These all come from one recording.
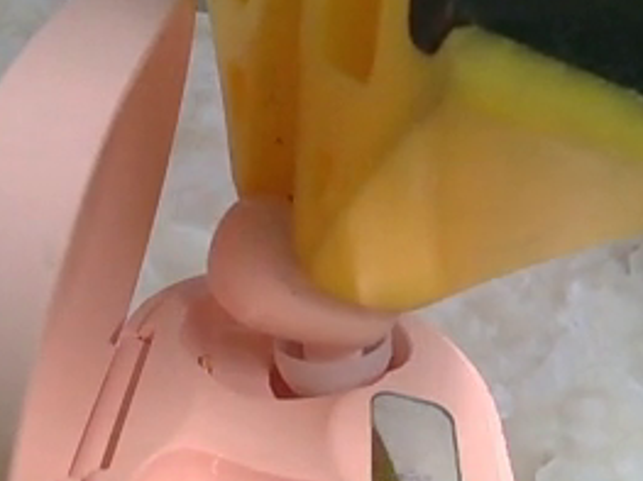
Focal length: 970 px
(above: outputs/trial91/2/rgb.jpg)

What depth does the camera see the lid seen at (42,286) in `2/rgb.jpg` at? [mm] The camera is 56 mm from the lid seen at (42,286) in `2/rgb.jpg`.
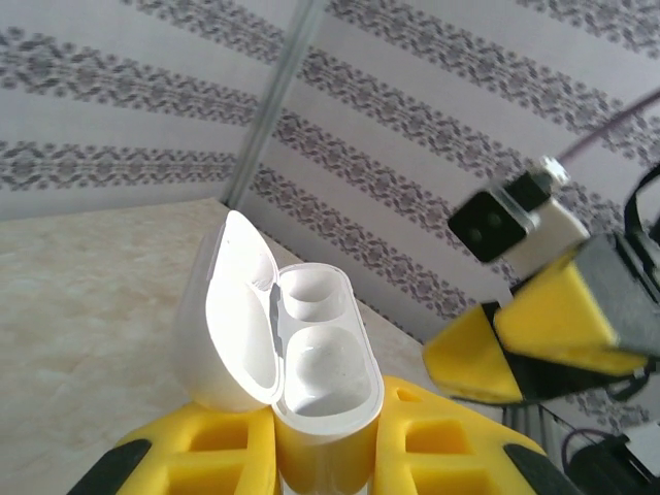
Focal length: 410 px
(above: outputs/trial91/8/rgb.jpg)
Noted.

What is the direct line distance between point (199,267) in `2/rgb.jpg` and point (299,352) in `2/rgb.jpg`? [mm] I'd say 348 mm.
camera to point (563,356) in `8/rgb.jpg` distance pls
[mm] It's roughly 163 mm from the lens.
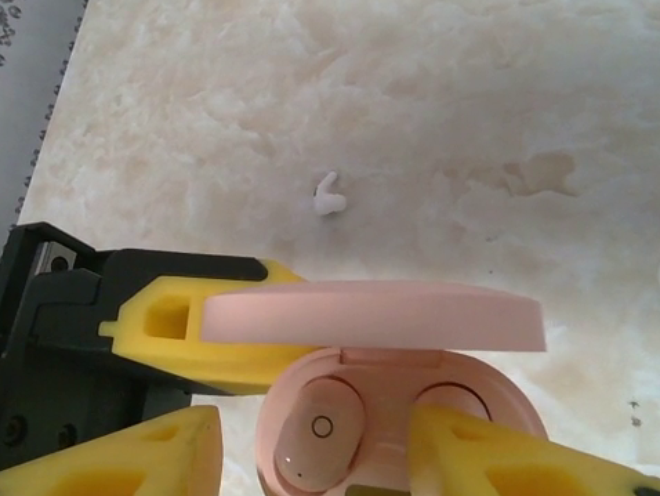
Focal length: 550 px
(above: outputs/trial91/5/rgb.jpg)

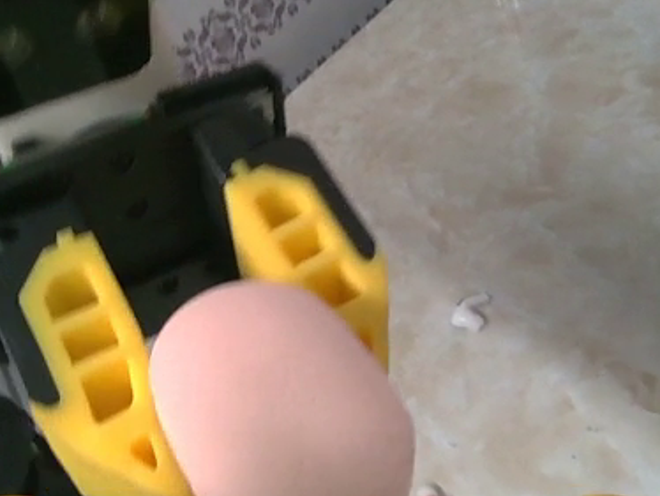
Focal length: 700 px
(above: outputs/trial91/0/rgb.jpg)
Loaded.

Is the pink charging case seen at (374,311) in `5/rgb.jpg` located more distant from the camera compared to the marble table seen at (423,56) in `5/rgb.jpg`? No
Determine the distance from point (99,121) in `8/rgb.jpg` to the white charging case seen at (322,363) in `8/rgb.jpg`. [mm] My estimate is 629 mm.
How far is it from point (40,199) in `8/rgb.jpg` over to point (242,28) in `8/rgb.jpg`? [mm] 434 mm
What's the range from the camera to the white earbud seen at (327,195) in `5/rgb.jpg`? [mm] The camera is 373 mm from the white earbud seen at (327,195) in `5/rgb.jpg`.
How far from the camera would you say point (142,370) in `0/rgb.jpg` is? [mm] About 140 mm.
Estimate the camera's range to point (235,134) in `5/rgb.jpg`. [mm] Around 442 mm.
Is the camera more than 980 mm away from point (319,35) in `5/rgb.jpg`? No
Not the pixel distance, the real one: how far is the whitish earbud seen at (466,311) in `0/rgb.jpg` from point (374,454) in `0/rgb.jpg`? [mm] It's about 372 mm.
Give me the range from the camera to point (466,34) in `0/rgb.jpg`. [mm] 704 mm.
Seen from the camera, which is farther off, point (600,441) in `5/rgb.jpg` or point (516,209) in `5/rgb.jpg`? I'd go with point (516,209) in `5/rgb.jpg`.
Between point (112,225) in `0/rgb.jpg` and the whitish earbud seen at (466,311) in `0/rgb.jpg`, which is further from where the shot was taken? The whitish earbud seen at (466,311) in `0/rgb.jpg` is further.
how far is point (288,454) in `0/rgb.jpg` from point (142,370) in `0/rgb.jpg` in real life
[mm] About 40 mm, straight-line.
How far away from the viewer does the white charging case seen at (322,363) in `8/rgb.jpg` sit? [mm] 84 mm or so.
